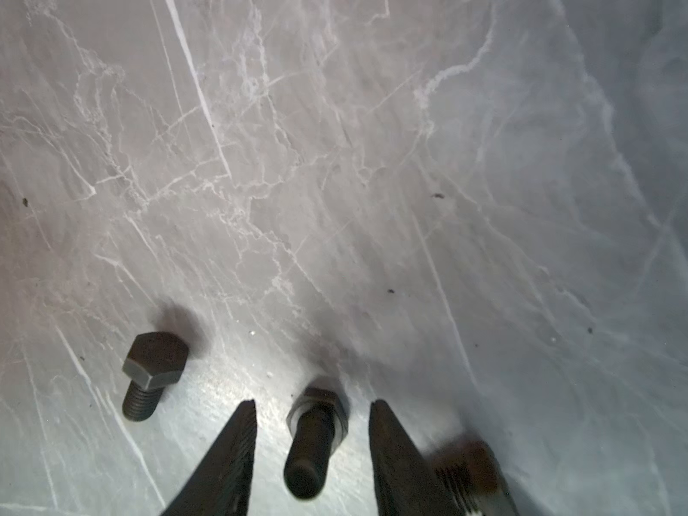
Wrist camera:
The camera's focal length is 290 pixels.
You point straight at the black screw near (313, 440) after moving 0.1 in right and 0.4 in down.
